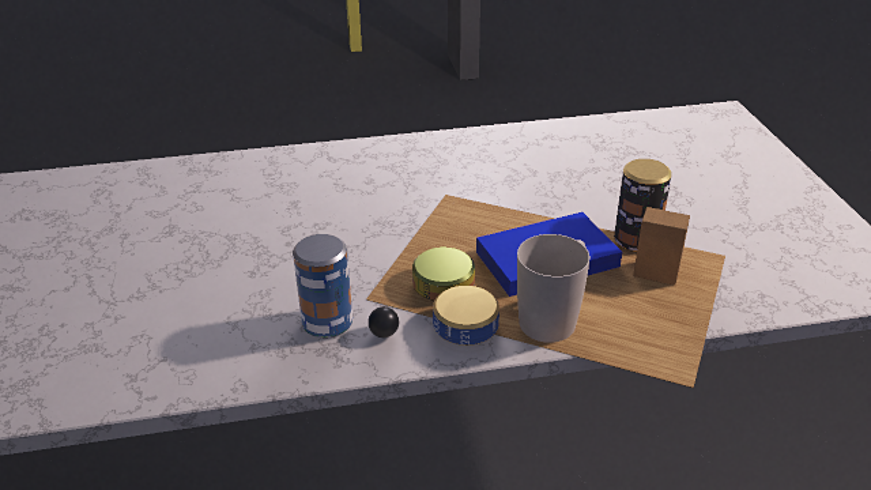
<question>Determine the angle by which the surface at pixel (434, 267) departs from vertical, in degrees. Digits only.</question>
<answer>90</answer>
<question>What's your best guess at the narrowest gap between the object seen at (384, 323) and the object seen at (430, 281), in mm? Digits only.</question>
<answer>64</answer>
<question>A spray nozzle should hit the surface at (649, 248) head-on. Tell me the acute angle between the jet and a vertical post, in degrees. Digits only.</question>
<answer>90</answer>
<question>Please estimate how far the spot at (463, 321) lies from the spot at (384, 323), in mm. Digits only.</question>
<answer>98</answer>
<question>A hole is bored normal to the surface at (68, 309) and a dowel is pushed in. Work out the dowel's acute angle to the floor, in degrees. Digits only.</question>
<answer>90</answer>
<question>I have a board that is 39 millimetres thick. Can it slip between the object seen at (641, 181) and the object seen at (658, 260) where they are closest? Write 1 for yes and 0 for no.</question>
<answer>0</answer>
